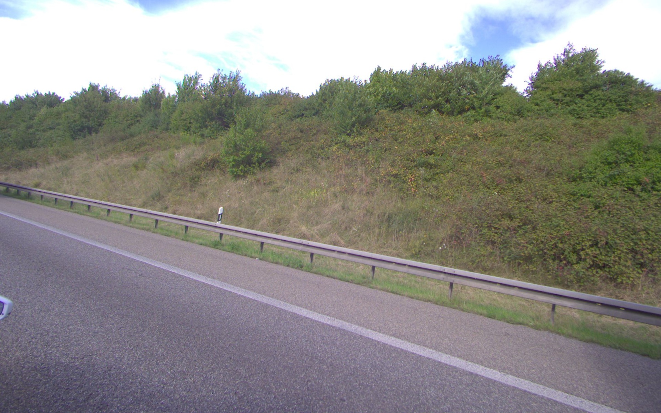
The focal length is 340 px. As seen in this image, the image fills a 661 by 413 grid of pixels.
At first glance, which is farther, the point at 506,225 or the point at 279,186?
the point at 279,186

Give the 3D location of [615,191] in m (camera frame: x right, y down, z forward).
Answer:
(8.76, -0.72, 10.50)

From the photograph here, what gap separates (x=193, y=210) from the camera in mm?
18310

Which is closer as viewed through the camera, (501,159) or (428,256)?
(428,256)

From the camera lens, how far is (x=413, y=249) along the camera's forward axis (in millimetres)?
11958

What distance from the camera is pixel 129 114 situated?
4376cm

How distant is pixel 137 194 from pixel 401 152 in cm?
1685

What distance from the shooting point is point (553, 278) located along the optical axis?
9829mm

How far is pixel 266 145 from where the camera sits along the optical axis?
2162 cm

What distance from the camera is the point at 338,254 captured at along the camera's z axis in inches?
357

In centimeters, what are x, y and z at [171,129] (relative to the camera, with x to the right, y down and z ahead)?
(-1848, -953, 3905)

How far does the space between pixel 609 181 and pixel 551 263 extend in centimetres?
393

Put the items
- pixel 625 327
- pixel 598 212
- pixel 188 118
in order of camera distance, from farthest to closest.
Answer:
pixel 188 118
pixel 598 212
pixel 625 327

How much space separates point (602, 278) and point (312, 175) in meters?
14.5

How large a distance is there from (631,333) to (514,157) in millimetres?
9680

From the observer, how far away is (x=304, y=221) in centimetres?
1534

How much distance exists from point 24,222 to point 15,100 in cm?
8237

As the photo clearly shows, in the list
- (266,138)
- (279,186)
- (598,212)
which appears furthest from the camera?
(266,138)

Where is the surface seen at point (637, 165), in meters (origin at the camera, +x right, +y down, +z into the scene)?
(9.93, -1.56, 11.03)

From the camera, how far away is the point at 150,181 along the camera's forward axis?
24.7 meters

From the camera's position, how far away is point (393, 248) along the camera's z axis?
40.5 ft

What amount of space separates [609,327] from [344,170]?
13.6m

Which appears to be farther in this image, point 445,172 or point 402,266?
point 445,172
